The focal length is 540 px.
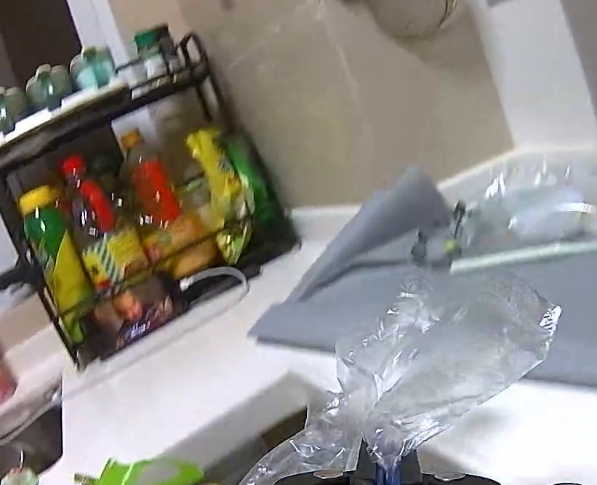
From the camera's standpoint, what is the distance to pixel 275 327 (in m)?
0.531

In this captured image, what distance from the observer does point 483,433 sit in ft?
0.889

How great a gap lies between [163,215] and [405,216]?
396mm

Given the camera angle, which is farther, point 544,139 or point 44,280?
point 44,280

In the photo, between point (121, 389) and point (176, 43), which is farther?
point (176, 43)

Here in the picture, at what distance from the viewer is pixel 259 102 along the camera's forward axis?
2.796 feet

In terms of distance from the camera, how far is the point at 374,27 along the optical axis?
2.072 ft

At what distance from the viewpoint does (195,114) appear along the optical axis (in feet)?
3.354

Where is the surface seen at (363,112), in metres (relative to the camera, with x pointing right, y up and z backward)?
(0.072, 0.155, -0.632)

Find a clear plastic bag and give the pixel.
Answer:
(440,346)

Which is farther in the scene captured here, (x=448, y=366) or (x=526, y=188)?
(x=526, y=188)

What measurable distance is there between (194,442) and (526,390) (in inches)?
10.86

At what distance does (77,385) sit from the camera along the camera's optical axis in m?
0.708

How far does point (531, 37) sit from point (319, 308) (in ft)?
1.444

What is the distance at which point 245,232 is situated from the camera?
880 mm

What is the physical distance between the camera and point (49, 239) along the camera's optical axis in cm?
77.0

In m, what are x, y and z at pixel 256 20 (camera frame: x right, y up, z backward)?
(-0.070, 0.324, -0.752)

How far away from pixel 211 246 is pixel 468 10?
20.61 inches
